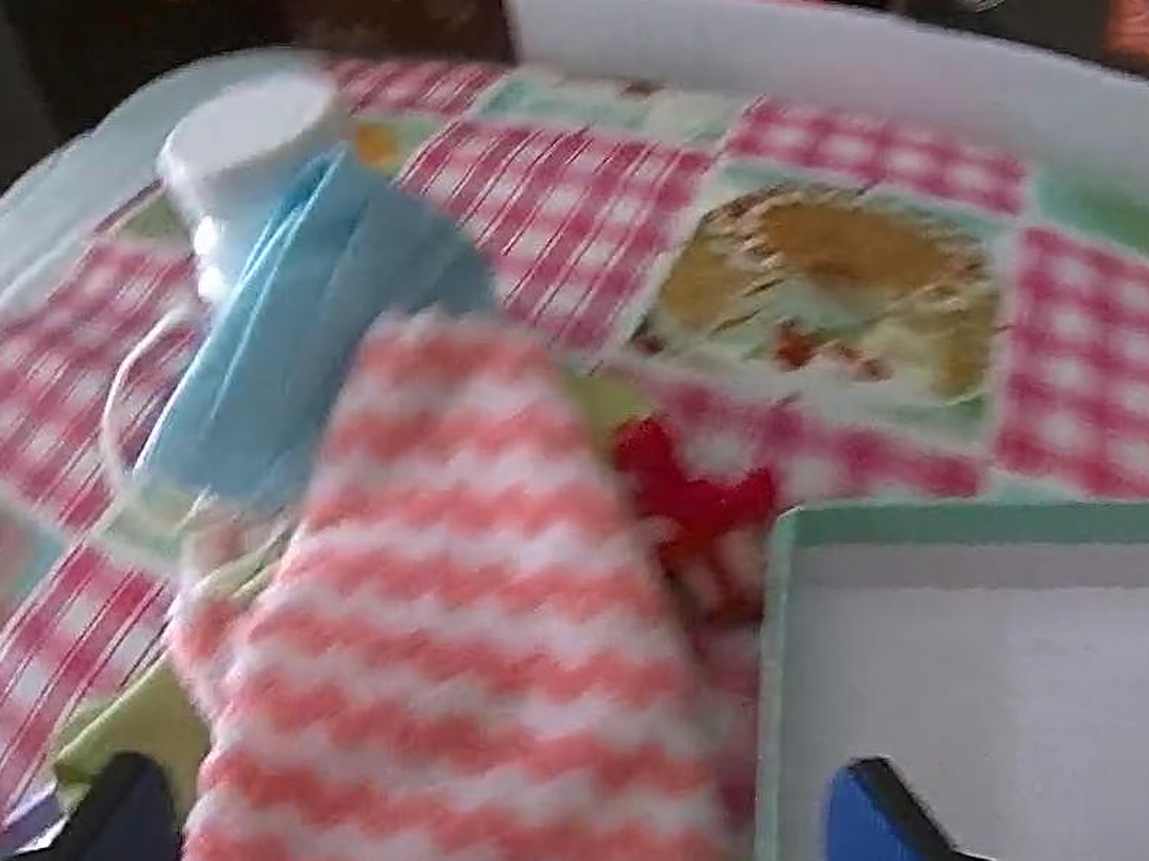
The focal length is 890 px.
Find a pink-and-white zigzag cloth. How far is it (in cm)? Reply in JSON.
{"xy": [463, 724], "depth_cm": 17.1}
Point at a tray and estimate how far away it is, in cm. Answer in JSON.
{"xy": [1129, 528], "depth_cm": 17.6}
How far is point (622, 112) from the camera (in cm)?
36.1
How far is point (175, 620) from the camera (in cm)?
19.1
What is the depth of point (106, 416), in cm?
30.0
